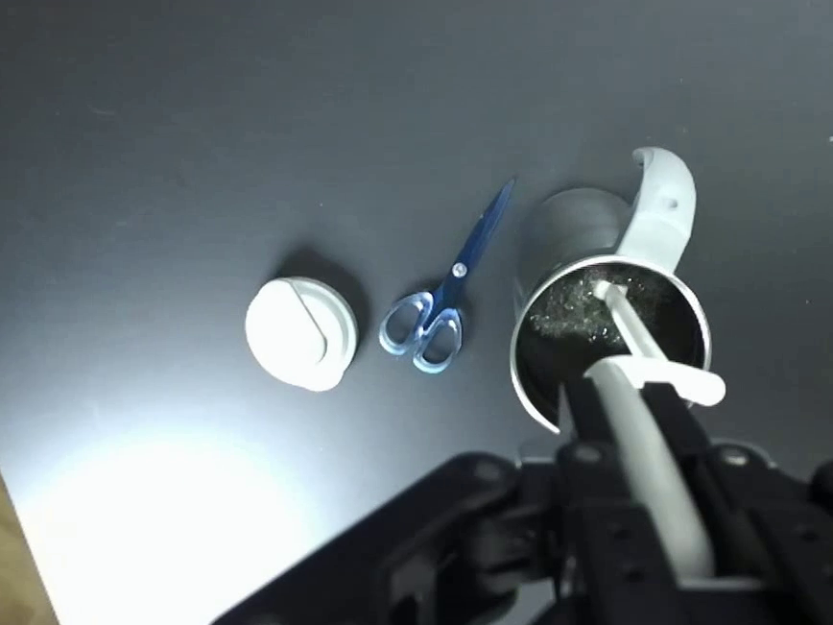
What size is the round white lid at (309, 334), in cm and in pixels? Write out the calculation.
Actual span ≈ 8.7 cm
Endpoints: (247, 313), (354, 349)
Span in pixels = √((354 − 247)² + (349 − 313)²) = 113 px
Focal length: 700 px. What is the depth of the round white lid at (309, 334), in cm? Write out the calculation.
Depth = focal length × actual span ÷ span in pixels = 700 × 8.7 ÷ 113 = 53.9 cm
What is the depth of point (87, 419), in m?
0.614
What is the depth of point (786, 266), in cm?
51.2
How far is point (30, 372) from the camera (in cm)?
60.0
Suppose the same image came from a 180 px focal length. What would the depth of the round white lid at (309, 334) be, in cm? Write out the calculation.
Depth = focal length × actual span ÷ span in pixels = 180 × 8.7 ÷ 113 = 13.9 cm
